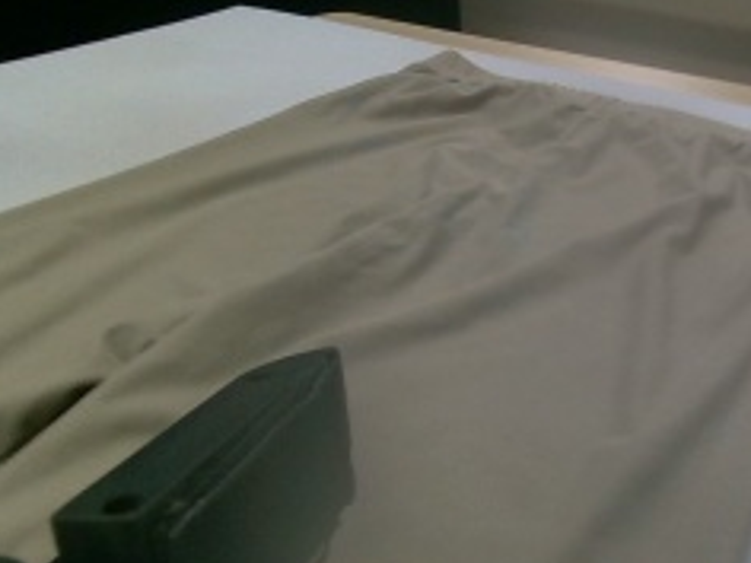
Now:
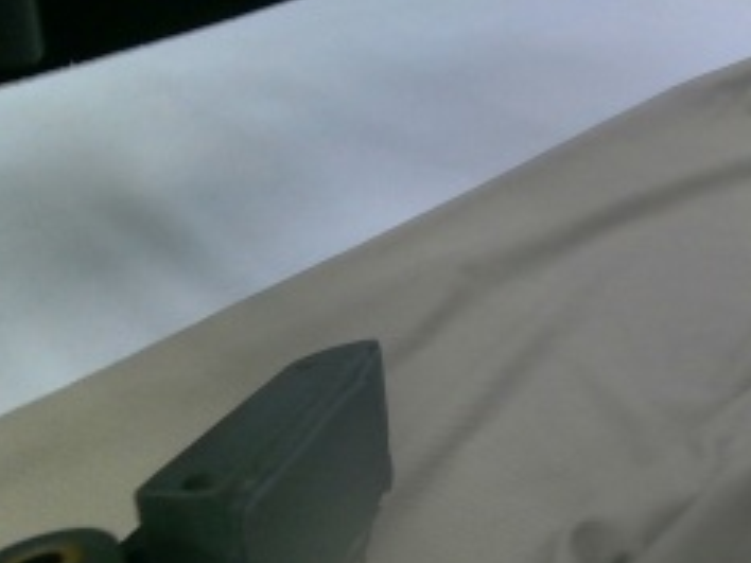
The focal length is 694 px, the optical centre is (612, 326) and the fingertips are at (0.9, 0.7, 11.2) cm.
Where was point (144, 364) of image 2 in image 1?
out of view
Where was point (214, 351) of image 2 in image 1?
out of view
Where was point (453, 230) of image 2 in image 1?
[78, 203]
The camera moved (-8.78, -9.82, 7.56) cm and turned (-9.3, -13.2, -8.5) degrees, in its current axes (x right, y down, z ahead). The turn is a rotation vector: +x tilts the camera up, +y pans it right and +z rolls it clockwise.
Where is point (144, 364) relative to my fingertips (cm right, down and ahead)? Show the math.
Same point in image 1: out of view, so can't triangulate
Depth by eye ≈ 21.3 cm
Right of the camera = (x - centre x) · depth / focal length = (144 - 612) · 21.3 / 694 = -14.4 cm
Down from the camera = (y - centre y) · depth / focal length = (364 - 326) · 21.3 / 694 = 1.2 cm
Offset = (right, down, depth) - fingertips = (-14.4, 1.2, 21.3) - (0.9, 0.7, 11.2) = (-15.3, 0.5, 10.1) cm
Between the fingers? no
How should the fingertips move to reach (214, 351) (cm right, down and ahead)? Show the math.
Same point in image 1: out of view, so can't triangulate
Depth by eye ≈ 21.7 cm
Right of the camera ≈ -12.6 cm
Down from the camera ≈ 0.8 cm
Offset = (right, down, depth) - fingertips = (-12.6, 0.8, 21.7) - (0.9, 0.7, 11.2) = (-13.5, 0.1, 10.5) cm
Between the fingers? no
